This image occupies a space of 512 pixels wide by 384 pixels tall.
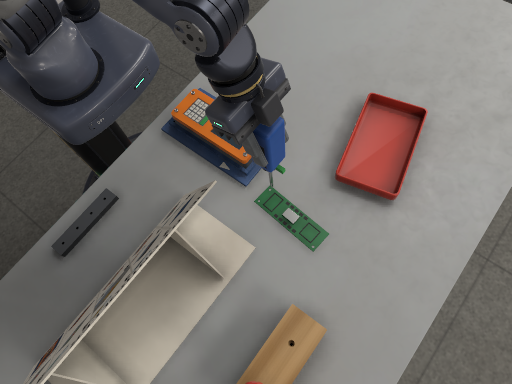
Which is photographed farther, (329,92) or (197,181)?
(329,92)

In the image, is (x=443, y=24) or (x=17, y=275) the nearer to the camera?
(x=17, y=275)

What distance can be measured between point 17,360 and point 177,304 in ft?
1.029

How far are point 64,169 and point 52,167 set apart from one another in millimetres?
64

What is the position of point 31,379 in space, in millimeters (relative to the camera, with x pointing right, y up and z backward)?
(-334, -279, -592)

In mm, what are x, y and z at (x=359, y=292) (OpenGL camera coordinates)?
(192, -187, -741)

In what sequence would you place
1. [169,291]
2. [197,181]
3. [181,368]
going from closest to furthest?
1. [181,368]
2. [169,291]
3. [197,181]

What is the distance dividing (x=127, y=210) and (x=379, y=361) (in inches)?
22.53

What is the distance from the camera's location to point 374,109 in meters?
0.890

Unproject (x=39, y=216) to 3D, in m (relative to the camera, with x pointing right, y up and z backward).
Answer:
(-0.985, -0.112, -1.815)

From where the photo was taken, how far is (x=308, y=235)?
0.789 metres

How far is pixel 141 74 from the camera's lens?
87.8 cm

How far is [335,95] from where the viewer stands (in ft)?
3.014

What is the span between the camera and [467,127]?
0.857m

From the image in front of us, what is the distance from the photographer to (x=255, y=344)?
72.0 cm

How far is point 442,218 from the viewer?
2.567 feet

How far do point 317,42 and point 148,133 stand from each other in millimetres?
468

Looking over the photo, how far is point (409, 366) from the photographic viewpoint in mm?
1443

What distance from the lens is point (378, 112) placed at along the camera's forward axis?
0.886 m

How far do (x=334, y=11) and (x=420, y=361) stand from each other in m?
1.224

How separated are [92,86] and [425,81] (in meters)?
0.736

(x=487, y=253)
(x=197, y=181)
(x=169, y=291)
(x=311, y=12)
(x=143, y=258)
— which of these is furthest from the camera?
(x=487, y=253)

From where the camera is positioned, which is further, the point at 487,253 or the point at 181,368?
the point at 487,253
